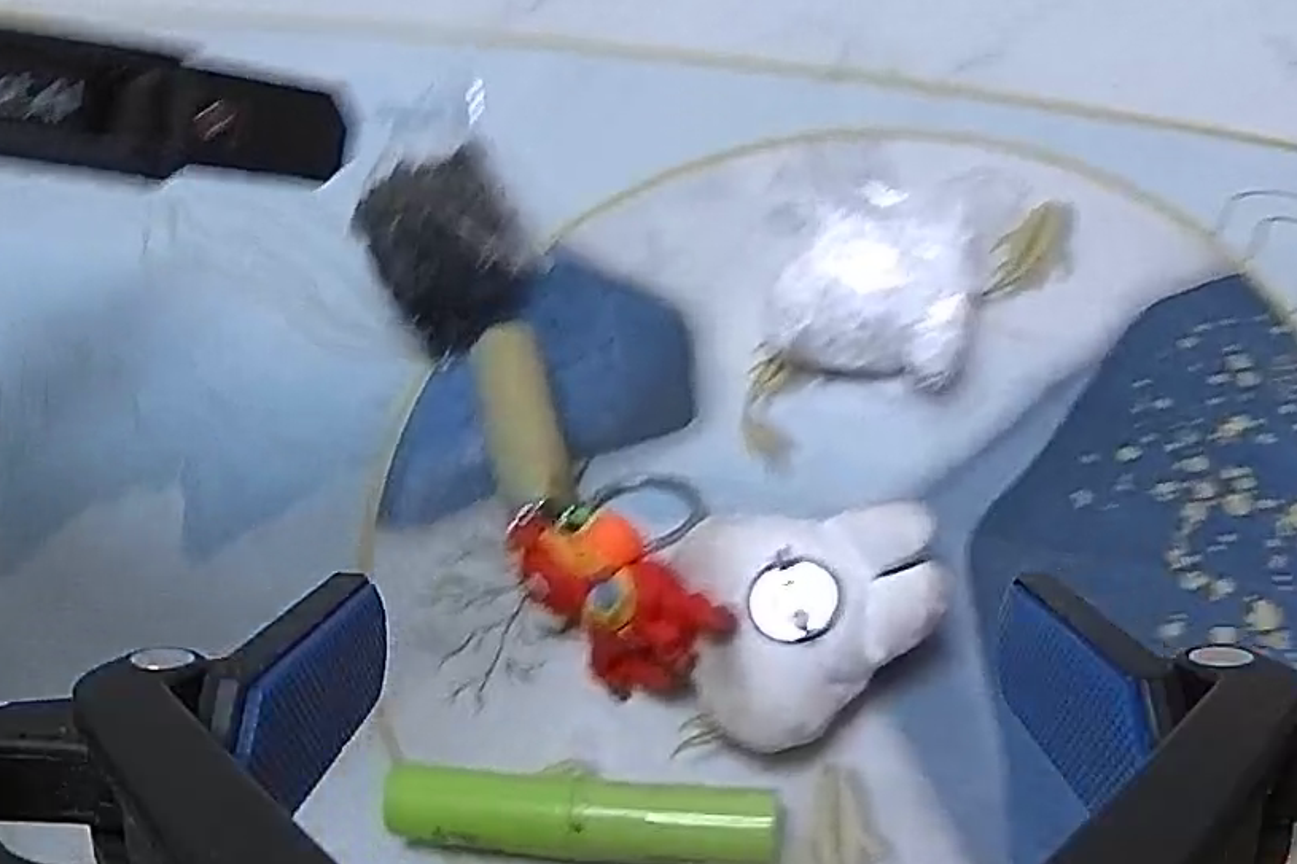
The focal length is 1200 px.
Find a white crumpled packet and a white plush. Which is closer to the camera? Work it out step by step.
White crumpled packet: at (874, 291), depth ≈ 28.9 cm
White plush: at (826, 634), depth ≈ 23.0 cm
Compare the depths: 23.0 < 28.9
Closer: white plush
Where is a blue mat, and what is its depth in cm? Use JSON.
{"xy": [70, 363], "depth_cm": 32.8}
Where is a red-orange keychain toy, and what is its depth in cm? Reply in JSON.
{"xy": [619, 594], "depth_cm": 23.9}
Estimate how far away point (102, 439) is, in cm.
31.0
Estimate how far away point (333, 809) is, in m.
0.240
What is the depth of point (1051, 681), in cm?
11.3
